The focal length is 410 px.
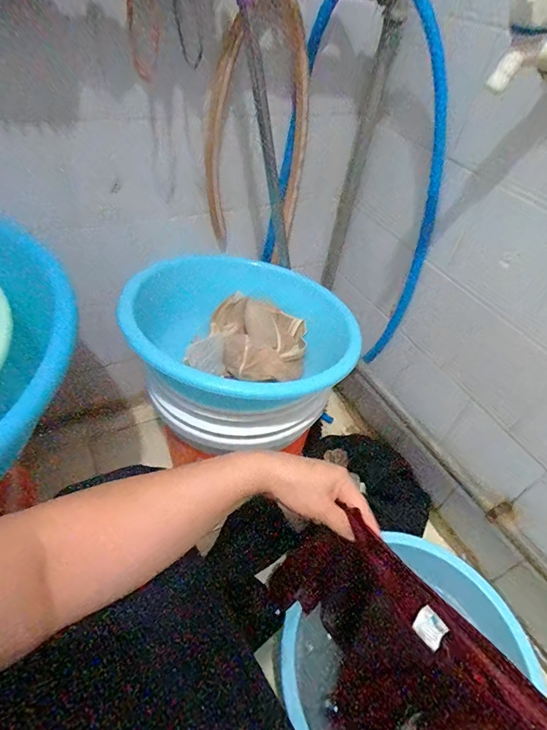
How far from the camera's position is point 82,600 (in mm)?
304

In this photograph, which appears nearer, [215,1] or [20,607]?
[20,607]

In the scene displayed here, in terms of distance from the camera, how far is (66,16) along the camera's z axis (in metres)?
0.451

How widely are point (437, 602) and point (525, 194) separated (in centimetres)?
57.4

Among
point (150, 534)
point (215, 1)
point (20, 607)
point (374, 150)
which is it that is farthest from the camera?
point (374, 150)

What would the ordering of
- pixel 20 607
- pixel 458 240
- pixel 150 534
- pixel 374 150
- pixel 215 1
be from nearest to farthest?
pixel 20 607 < pixel 150 534 < pixel 215 1 < pixel 458 240 < pixel 374 150

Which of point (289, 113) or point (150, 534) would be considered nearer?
point (150, 534)

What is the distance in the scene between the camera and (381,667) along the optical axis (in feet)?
1.857

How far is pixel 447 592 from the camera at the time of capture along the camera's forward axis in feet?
1.999

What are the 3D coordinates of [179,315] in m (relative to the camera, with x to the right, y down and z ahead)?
(-0.151, -0.079, 0.649)

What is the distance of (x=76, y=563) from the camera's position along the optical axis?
30.1 cm

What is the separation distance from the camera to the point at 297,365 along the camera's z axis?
0.652 m

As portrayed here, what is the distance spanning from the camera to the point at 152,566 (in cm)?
33.7

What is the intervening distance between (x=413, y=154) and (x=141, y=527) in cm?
70.0

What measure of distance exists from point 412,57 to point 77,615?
80.6 cm

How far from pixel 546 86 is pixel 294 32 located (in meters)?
0.340

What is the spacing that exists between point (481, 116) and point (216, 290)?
451mm

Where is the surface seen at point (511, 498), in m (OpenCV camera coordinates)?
(0.391, 0.219, 0.663)

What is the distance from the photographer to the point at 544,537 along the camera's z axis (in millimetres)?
633

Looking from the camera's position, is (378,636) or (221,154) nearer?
(378,636)

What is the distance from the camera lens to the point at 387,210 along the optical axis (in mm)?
776

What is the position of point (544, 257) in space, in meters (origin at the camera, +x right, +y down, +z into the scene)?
(0.364, -0.144, 0.546)

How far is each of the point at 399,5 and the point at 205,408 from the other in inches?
24.59
